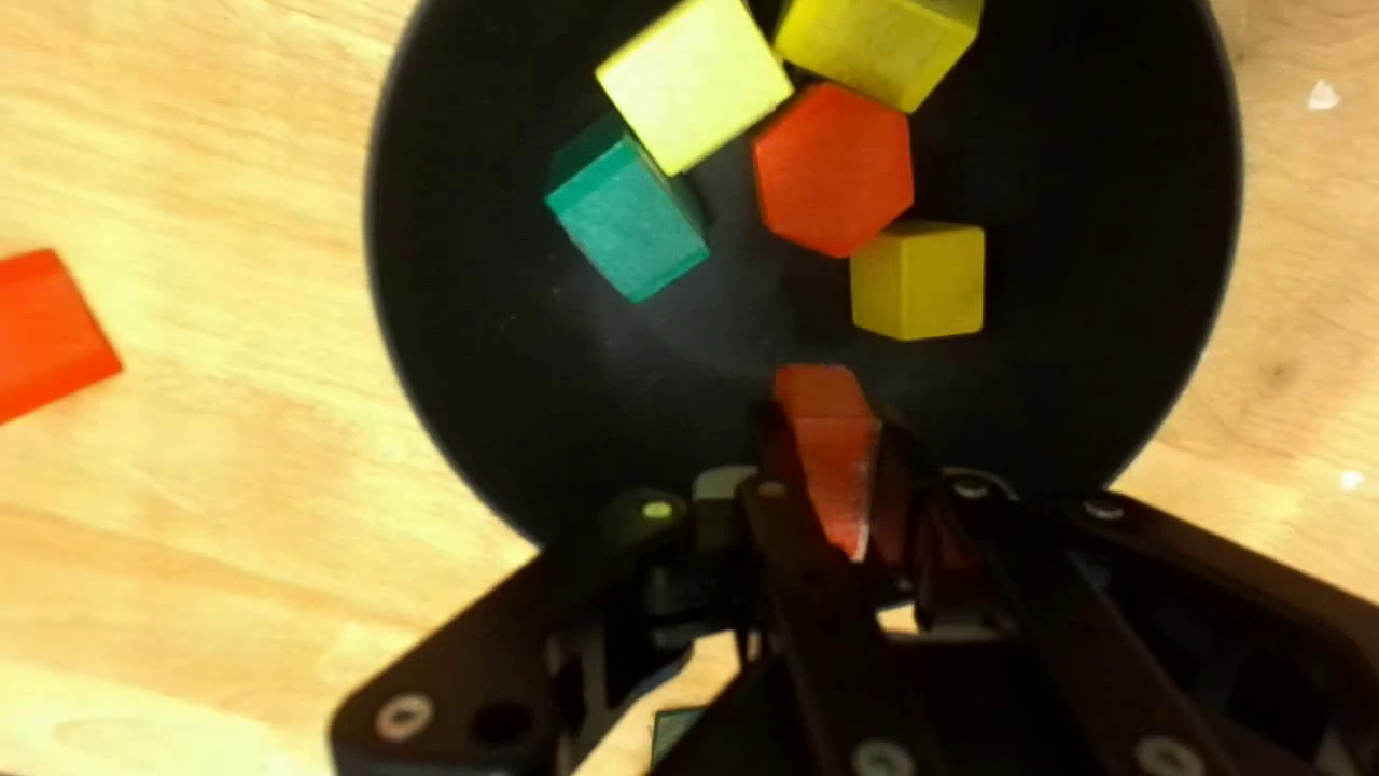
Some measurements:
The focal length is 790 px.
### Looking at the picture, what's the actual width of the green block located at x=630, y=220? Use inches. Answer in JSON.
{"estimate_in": 1.3}

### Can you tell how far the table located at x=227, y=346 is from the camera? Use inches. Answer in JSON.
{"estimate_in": 9.4}

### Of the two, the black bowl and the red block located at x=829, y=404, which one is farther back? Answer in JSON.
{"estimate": "black bowl"}

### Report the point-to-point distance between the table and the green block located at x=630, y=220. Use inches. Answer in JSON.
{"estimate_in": 5.6}

